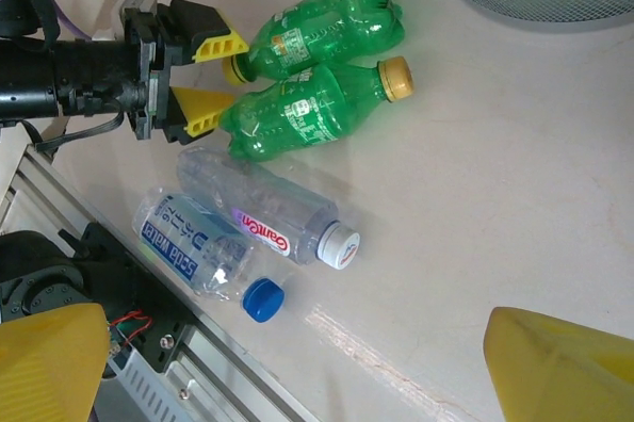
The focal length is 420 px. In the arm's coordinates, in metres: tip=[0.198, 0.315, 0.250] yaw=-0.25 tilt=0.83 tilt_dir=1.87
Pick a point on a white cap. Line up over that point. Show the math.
White cap: pixel (339, 245)
Going straight down, the gripper lands at: (461, 287)
Offset right in the image ~ -0.075 m
Offset up in the image ~ 0.029 m
Image right, in the arm's axes = (cos(yaw), sin(yaw)) = (cos(-0.25), sin(-0.25)) = (0.969, -0.247)
Image up, in the arm's axes = (-sin(yaw), cos(yaw)) = (0.247, 0.969)
Move = offset right * image right + offset up * image up = -0.075 * (0.969, -0.247) + 0.029 * (0.247, 0.969) = (-0.066, 0.047) m
Goal = tip + move = (0.198, 0.315) + (-0.066, 0.047) = (0.132, 0.362) m
Distance to move = sqrt((-0.066)**2 + 0.047**2) = 0.081 m
Already lined up (within 0.02 m)? 0.081 >= 0.02, so no
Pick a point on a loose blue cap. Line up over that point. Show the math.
Loose blue cap: pixel (263, 298)
Going straight down, the gripper lands at: (461, 287)
Offset right in the image ~ -0.141 m
Offset up in the image ~ -0.010 m
Image right, in the arm's axes = (cos(yaw), sin(yaw)) = (cos(-0.25), sin(-0.25)) = (0.969, -0.247)
Image up, in the arm's axes = (-sin(yaw), cos(yaw)) = (0.247, 0.969)
Move = offset right * image right + offset up * image up = -0.141 * (0.969, -0.247) + (-0.010) * (0.247, 0.969) = (-0.139, 0.025) m
Goal = tip + move = (0.198, 0.315) + (-0.139, 0.025) = (0.059, 0.340) m
Distance to move = sqrt((-0.139)**2 + 0.025**2) = 0.141 m
Already lined up (within 0.02 m)? 0.141 >= 0.02, so no
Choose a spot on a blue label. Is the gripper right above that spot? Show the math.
Blue label: pixel (192, 246)
Going straight down, the gripper lands at: (461, 287)
Offset right in the image ~ -0.201 m
Offset up in the image ~ 0.030 m
Image right, in the arm's axes = (cos(yaw), sin(yaw)) = (cos(-0.25), sin(-0.25)) = (0.969, -0.247)
Image up, in the arm's axes = (-sin(yaw), cos(yaw)) = (0.247, 0.969)
Move = offset right * image right + offset up * image up = -0.201 * (0.969, -0.247) + 0.030 * (0.247, 0.969) = (-0.187, 0.079) m
Goal = tip + move = (0.198, 0.315) + (-0.187, 0.079) = (0.011, 0.394) m
Distance to move = sqrt((-0.187)**2 + 0.079**2) = 0.203 m
Lined up (within 0.02 m)? 0.203 >= 0.02, so no
